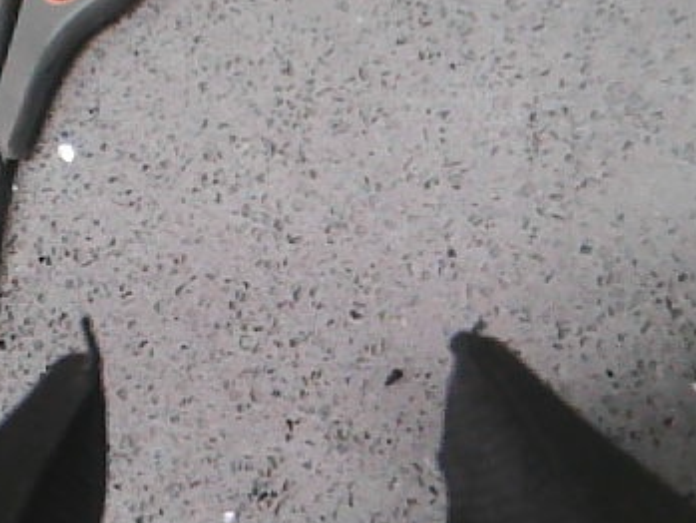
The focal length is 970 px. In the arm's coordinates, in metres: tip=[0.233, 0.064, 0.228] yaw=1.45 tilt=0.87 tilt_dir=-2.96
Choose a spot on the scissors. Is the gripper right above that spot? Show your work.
Scissors: at (8, 56)
Going straight down, the gripper lands at: (460, 506)
Error right in the picture ≈ -0.113 m
Error up in the picture ≈ 0.128 m
Picture right, in the arm's axes = (cos(yaw), sin(yaw)) = (cos(1.45), sin(1.45)) = (0.121, 0.993)
Picture up, in the arm's axes = (-sin(yaw), cos(yaw)) = (-0.993, 0.121)
Move = error right * picture right + error up * picture up = -0.113 * (0.121, 0.993) + 0.128 * (-0.993, 0.121) = (-0.141, -0.097) m
Goal = tip + move = (0.233, 0.064) + (-0.141, -0.097) = (0.092, -0.033) m
Distance to move = sqrt((-0.141)^2 + (-0.097)^2) = 0.171 m
Lined up (within 0.02 m)? 0.171 >= 0.02, so no
